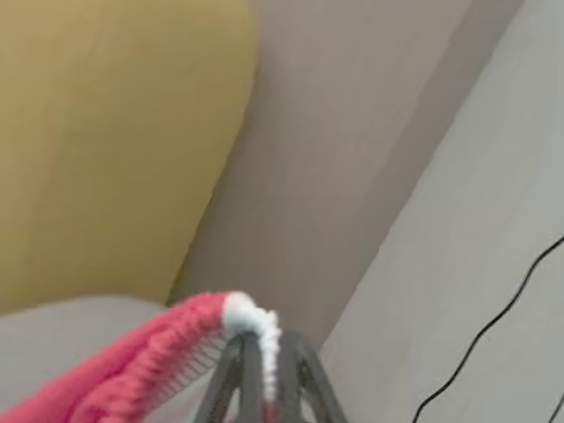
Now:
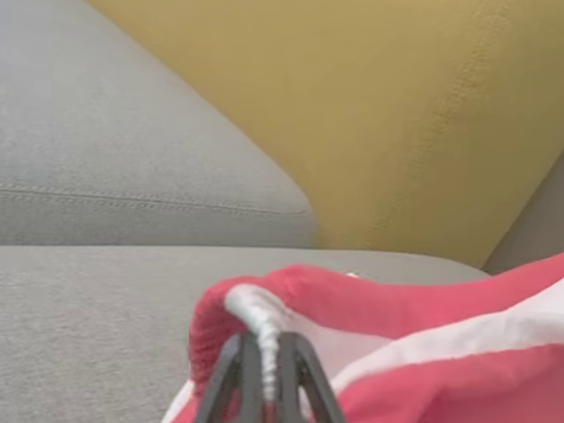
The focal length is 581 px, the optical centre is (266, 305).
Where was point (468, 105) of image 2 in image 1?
[87, 127]
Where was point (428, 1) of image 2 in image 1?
[14, 0]
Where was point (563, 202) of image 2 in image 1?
[246, 197]
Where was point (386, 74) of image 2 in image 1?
out of view
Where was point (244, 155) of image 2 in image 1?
out of view
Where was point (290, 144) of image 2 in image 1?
out of view
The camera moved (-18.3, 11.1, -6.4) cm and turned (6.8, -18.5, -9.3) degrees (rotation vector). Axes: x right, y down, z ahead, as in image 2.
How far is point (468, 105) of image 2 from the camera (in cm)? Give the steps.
Match in image 1: (87, 127)
Lens distortion: small
Without the rotation = (87, 127) rotated by (-6.8, 18.5, 9.3) degrees = (305, 196)
Shift in x = 305 - 468 = -163 px
Pixels from centre = 305 - 266 = 39 px
Depth = (focal length * move right - pixels from centre * move ahead) / shift = (581 * (-18.3) - 39 * (-6.4)) / (-163) = (-10632.3 - (-249.6)) / (-163) = -10382.7 / (-163) = 63.7 cm
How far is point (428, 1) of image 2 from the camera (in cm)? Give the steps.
Match in image 1: (14, 0)
Lens distortion: too large to triangulate
Estimated depth ≈ 62.9 cm
